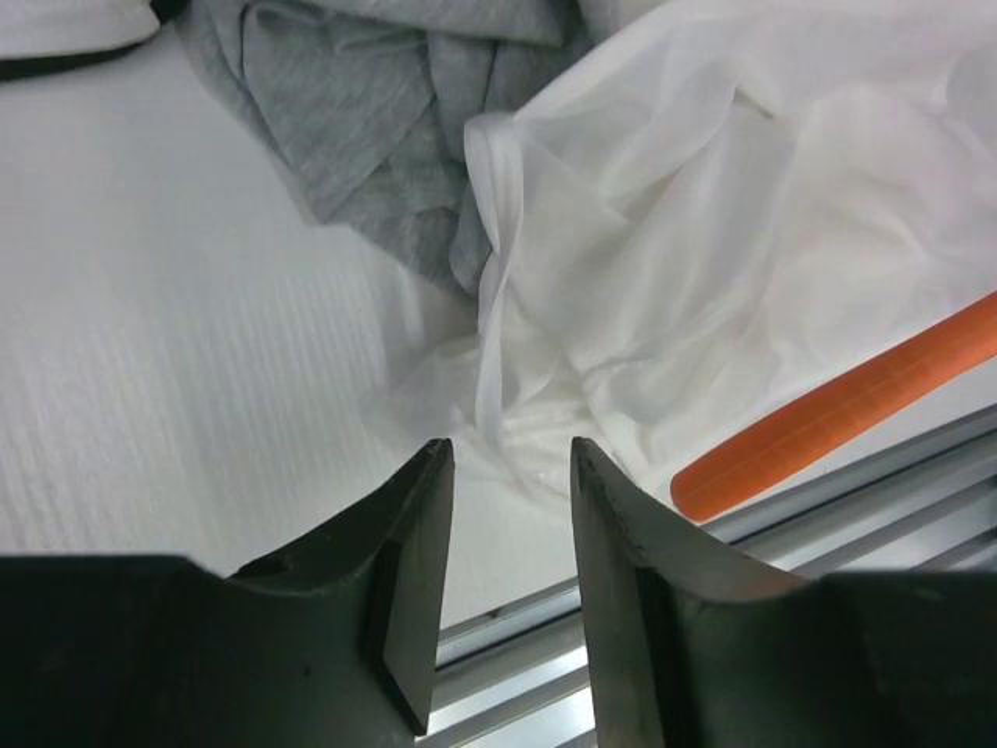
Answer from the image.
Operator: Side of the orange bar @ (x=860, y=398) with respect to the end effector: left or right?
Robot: Right.
